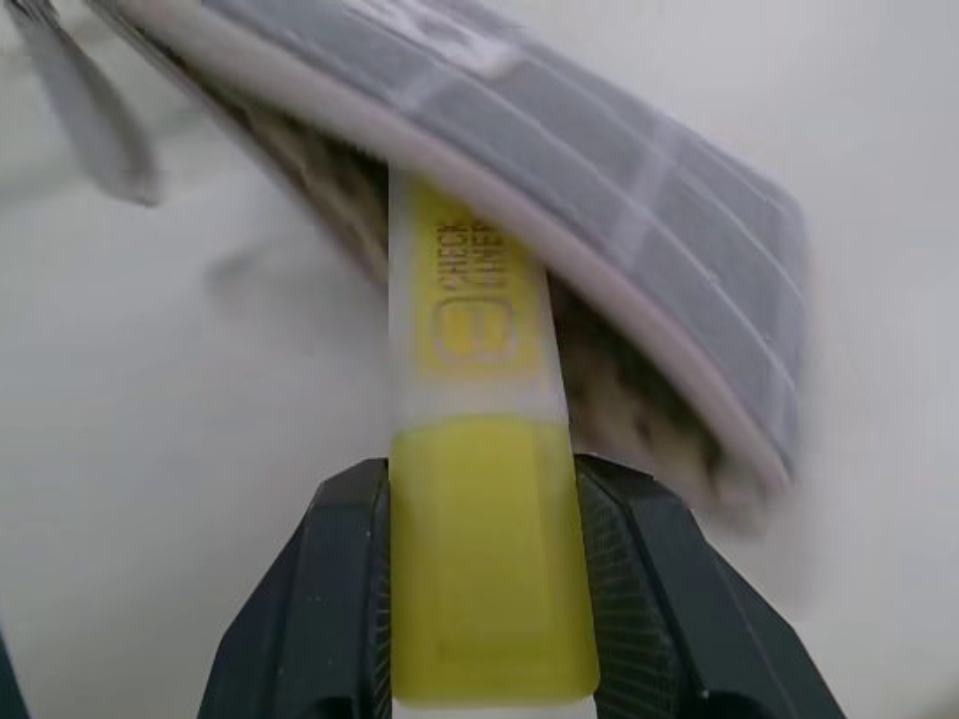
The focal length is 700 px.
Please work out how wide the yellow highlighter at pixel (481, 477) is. 23 mm
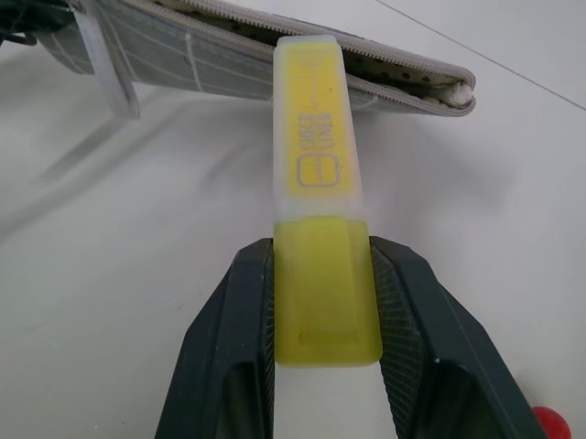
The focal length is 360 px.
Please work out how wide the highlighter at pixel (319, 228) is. 22 mm
